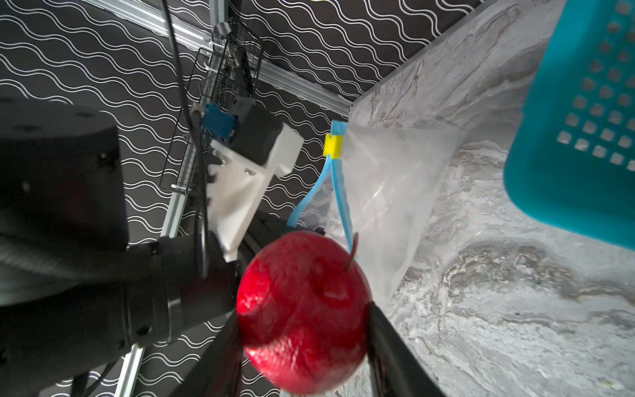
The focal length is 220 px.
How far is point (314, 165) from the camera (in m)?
0.695
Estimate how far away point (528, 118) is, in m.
0.147
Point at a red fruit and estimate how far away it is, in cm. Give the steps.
Pixel: (303, 305)
Endpoints: (237, 306), (367, 318)
Span in pixels = sqrt((367 - 237)^2 + (318 - 306)^2) = 131 px
Physical span: about 5.0 cm
Distance = focal length * physical span / span in pixels = 220 * 5.0 / 131 = 8.4 cm
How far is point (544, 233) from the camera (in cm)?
20.4
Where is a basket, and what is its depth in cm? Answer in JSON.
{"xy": [570, 166], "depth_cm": 14.0}
